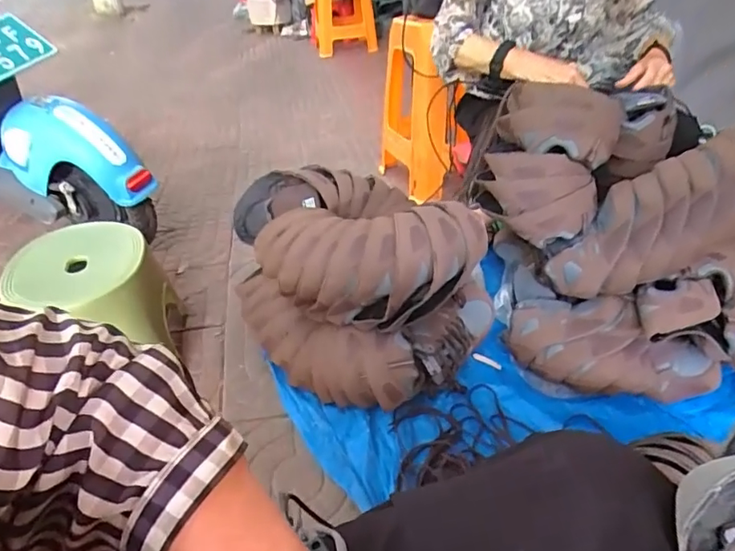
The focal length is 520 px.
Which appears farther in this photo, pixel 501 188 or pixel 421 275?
pixel 501 188

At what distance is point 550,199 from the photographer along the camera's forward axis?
2.618ft

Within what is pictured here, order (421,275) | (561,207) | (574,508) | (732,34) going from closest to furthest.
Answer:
(574,508), (421,275), (561,207), (732,34)

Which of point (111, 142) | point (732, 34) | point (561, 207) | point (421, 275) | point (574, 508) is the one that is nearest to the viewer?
point (574, 508)

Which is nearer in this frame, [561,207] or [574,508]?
[574,508]

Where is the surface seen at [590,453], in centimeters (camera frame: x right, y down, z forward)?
(14.7, 11.7, 34.2)

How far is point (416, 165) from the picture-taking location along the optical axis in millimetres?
1440

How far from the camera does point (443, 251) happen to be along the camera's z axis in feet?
2.399

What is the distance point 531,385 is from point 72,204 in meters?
1.033

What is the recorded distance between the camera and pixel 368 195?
936mm

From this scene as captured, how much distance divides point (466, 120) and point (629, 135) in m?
0.386

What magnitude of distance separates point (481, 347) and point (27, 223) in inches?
48.39

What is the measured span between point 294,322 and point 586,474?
628 mm

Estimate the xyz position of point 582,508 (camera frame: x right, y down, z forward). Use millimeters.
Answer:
(130, 141, 314)

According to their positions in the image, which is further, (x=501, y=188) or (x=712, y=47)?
(x=712, y=47)

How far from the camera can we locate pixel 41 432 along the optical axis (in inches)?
8.83

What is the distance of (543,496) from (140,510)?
0.787 ft

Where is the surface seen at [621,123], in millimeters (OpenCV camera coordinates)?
(420, -251, 863)

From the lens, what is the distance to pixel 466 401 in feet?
3.006

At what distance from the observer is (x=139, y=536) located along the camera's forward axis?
23.7cm

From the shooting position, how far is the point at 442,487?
37.2 centimetres

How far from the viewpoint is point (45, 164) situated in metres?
1.071
